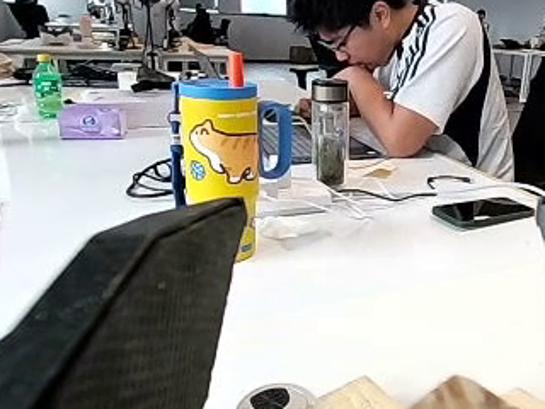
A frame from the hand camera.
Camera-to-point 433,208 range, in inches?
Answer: about 28.9 inches
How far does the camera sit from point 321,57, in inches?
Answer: about 48.6 inches
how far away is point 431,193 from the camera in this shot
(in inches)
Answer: about 32.4 inches
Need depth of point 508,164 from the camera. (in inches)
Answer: about 44.8 inches
